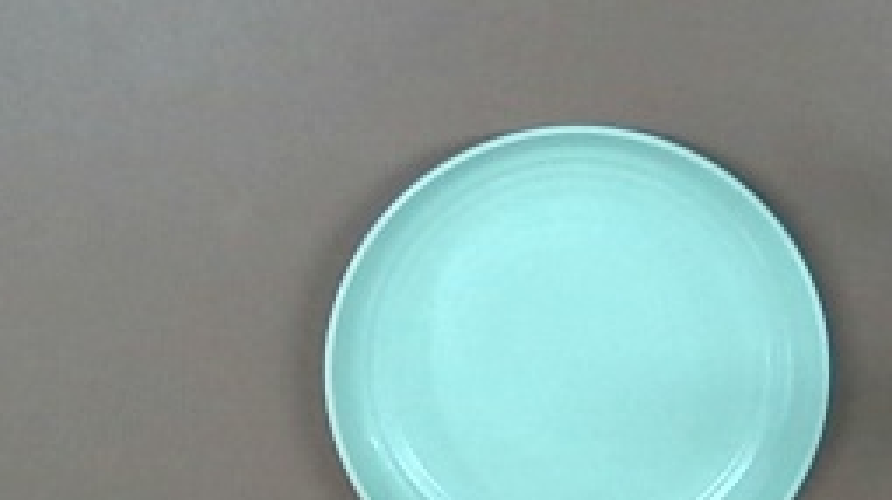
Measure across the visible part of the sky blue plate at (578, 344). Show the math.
Real size: about 19.8 cm
Opposite edges: (327, 370), (827, 370)
Apparent size = 827 - 327 = 500 px
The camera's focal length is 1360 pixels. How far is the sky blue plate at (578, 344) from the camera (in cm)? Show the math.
Distance from the camera = focal length * real size / apparent size = 1360 * 19.8 / 500 = 53.9 cm
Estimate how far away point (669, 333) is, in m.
0.554
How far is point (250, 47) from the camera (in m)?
0.538
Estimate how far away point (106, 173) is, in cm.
54.8
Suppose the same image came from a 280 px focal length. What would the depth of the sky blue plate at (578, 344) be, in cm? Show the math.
Distance from the camera = focal length * real size / apparent size = 280 * 19.8 / 500 = 11.1 cm
